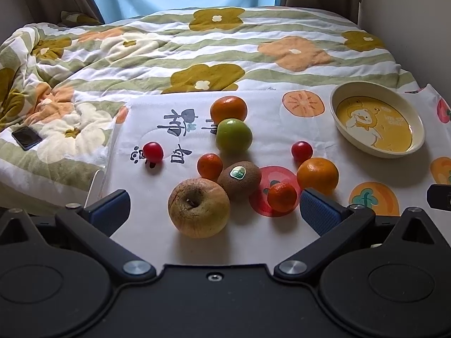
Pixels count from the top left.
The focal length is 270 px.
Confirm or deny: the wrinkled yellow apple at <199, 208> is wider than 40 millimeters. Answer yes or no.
Yes
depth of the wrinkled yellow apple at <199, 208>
29.1 centimeters
